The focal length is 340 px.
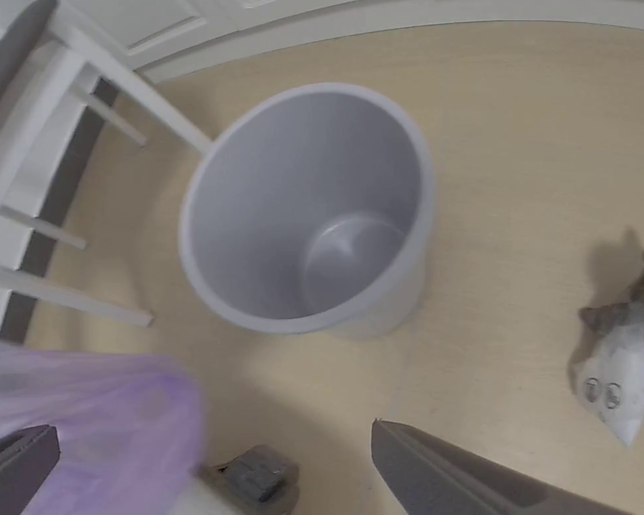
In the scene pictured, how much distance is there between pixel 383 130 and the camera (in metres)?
0.30

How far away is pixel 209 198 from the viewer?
0.34 m

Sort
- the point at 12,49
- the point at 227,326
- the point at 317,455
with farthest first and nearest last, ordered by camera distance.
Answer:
the point at 227,326 → the point at 317,455 → the point at 12,49

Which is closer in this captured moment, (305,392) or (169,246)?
(305,392)

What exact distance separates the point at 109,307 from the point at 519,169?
0.66m

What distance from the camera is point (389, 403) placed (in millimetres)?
422

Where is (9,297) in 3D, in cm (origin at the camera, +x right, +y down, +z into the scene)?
(-86.5, 11.7, 69.3)

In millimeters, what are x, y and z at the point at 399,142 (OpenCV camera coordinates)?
(67, -94, 286)

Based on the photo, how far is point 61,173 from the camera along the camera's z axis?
32.28 inches

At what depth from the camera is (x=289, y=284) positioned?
48.0 centimetres

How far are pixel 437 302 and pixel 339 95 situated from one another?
27.7cm

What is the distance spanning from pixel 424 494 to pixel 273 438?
0.43m

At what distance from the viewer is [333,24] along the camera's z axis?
0.62 meters

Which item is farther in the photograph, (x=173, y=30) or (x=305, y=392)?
(x=173, y=30)

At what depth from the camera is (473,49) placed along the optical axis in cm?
53.8

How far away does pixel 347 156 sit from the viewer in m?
0.38

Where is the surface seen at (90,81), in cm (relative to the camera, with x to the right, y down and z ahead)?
(-70.8, -59.1, 85.8)

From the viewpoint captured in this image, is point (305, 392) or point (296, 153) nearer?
point (296, 153)

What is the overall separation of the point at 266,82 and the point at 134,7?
0.35 m

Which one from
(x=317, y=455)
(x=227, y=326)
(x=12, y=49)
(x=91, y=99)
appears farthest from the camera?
(x=91, y=99)

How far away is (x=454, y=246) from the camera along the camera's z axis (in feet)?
1.51

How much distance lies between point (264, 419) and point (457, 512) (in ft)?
1.48

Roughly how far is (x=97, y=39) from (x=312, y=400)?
972 mm
